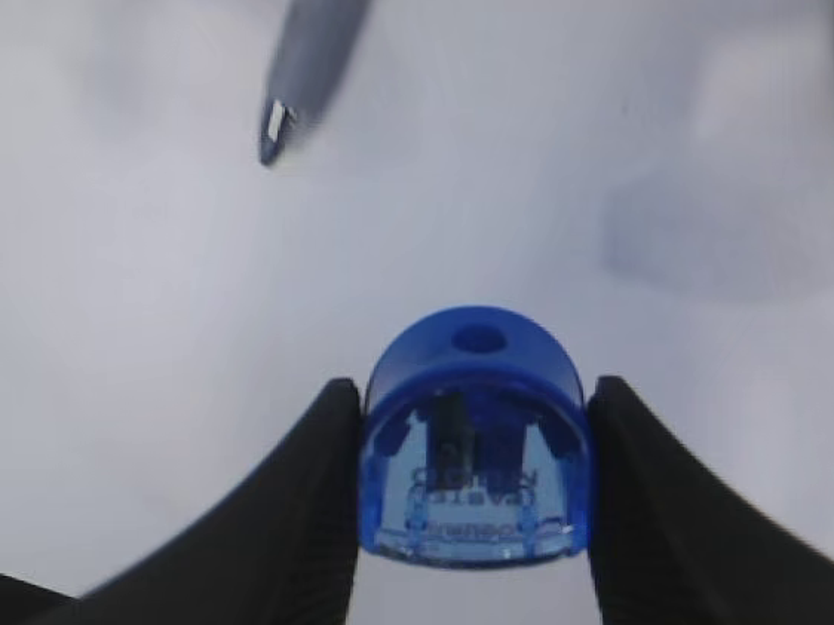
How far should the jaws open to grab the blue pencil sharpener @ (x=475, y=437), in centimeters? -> 3.2 cm, roughly.
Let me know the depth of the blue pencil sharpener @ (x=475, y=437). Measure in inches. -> Looks like 4.1 in.
